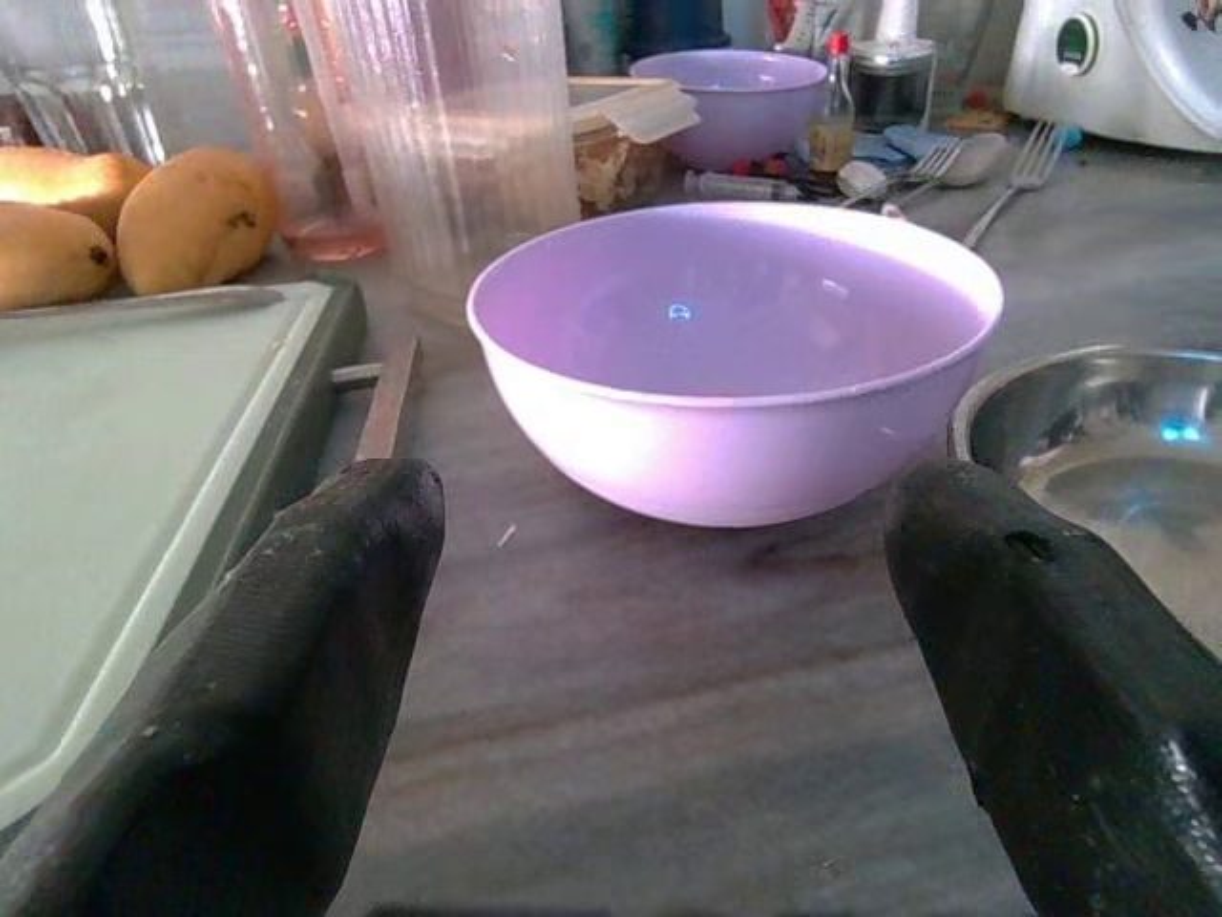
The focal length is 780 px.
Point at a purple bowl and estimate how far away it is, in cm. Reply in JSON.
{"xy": [718, 363], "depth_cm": 25.7}
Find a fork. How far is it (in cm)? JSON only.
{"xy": [1041, 151], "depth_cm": 52.9}
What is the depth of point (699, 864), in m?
0.140
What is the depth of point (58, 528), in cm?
20.7
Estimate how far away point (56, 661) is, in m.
0.165
